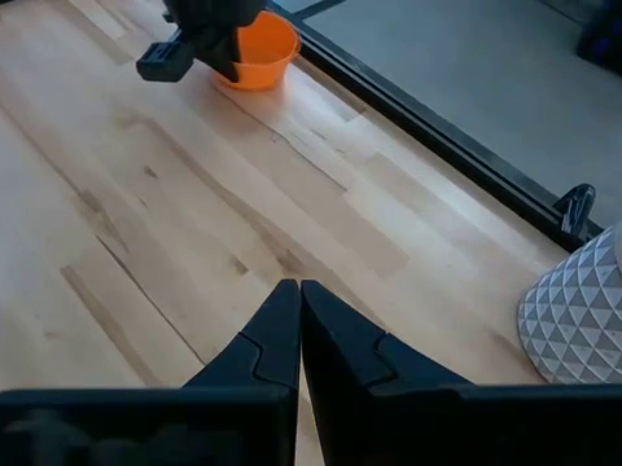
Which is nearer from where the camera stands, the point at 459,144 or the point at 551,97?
the point at 459,144

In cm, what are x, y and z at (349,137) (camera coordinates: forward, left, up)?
(50.8, -4.4, 11.3)

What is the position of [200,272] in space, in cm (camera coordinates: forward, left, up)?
(38.0, 10.2, -3.6)

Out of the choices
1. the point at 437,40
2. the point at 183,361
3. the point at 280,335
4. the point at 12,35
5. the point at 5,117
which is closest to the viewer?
the point at 280,335

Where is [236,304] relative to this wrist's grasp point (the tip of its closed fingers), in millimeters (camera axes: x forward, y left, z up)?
(261, 66, -46)

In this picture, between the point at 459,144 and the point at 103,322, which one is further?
the point at 459,144

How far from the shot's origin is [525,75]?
218.9cm

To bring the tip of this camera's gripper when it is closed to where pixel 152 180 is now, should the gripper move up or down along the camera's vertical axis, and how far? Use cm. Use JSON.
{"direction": "up", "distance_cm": 7.2}

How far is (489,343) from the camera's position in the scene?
0.398m

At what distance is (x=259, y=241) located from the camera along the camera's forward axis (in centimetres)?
41.0

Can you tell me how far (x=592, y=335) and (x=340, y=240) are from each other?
215mm

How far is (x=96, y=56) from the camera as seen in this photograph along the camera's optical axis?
50.9 centimetres

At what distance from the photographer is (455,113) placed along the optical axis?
1949 millimetres

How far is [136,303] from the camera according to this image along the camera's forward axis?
35.4 centimetres

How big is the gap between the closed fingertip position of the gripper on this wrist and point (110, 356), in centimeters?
28.3

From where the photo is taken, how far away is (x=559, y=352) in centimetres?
36.5

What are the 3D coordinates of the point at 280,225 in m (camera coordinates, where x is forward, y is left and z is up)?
(0.424, 0.032, 0.007)

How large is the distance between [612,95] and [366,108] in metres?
2.255

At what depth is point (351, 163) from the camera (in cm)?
48.7

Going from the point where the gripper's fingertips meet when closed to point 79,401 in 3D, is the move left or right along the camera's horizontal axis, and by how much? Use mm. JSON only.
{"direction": "left", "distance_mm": 19}

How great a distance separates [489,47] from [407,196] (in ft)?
7.199

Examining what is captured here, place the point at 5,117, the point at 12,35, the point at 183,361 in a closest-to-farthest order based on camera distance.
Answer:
the point at 183,361 < the point at 5,117 < the point at 12,35

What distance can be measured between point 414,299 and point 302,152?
0.202 metres

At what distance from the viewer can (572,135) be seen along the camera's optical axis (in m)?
1.997

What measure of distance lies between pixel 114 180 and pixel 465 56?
220.2cm

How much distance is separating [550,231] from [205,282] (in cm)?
36.7
